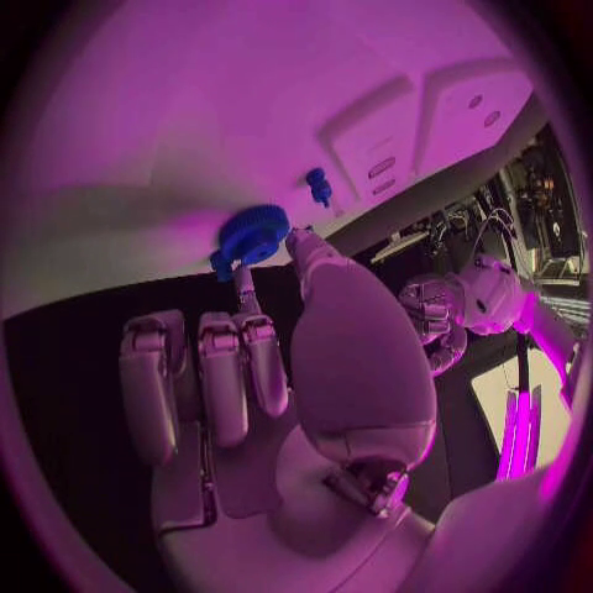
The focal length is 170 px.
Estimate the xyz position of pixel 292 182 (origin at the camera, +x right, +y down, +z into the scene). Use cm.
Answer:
(0.0, -6.1, 10.1)

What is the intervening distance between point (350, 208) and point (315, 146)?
113 mm

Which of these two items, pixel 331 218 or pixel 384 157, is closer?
pixel 384 157

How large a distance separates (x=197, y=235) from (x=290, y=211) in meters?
0.078

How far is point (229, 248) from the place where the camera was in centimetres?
12.3

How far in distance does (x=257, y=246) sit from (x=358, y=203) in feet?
0.412

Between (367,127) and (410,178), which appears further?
(410,178)

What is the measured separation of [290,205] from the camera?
128mm

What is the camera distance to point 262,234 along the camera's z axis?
119 mm

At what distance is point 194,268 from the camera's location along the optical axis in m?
0.152

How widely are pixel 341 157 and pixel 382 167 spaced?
49mm

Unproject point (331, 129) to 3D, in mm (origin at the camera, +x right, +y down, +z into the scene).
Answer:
(20, -68, 67)

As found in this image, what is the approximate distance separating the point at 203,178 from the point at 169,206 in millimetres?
23

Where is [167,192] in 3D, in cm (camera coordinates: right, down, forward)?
(-6.0, -4.1, 6.1)

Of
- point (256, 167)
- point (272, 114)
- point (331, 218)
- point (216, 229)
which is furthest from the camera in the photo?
point (331, 218)

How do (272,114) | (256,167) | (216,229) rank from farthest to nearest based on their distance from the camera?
(216,229) > (256,167) > (272,114)

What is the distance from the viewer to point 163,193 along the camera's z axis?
0.200 feet

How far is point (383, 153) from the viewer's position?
0.088m

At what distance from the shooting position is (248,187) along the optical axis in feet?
0.294

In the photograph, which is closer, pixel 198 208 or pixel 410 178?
pixel 198 208

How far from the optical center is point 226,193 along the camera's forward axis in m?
0.086

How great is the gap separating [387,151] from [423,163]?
0.233 ft

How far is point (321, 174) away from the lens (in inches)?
3.89
